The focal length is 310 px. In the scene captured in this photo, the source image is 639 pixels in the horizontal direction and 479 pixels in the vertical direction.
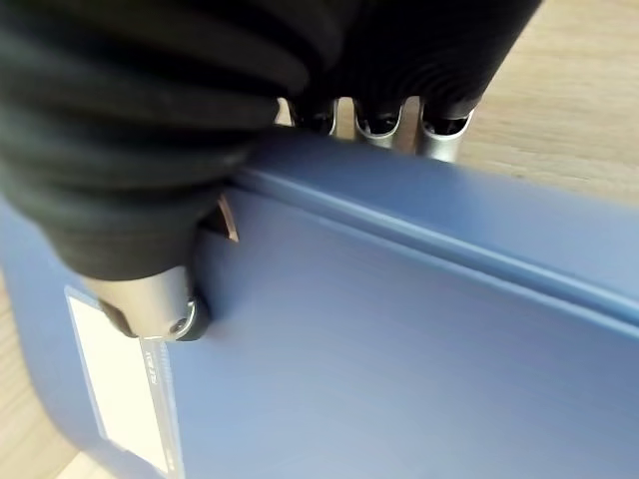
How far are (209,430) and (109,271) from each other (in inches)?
3.29

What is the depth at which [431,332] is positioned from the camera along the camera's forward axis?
75 mm

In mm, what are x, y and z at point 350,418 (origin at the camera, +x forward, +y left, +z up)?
(91, -13, -47)

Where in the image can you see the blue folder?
(398, 349)

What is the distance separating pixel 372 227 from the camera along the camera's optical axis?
68 mm

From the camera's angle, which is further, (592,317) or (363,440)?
(363,440)

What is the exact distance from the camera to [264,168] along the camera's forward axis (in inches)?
2.92

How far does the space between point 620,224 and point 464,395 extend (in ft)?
0.169

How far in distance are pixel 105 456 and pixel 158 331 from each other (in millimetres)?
160

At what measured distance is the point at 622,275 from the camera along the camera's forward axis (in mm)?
61

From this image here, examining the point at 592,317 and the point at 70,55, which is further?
the point at 592,317

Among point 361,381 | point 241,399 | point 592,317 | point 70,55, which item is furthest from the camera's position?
point 241,399

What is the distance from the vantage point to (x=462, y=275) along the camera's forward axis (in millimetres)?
70

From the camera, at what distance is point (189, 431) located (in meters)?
0.130

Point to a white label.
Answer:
(119, 384)

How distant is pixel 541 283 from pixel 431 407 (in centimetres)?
3.9

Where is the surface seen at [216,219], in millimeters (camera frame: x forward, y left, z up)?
(83, 23, 9)

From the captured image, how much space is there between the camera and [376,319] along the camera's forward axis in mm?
77

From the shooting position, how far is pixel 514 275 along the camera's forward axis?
6.5cm
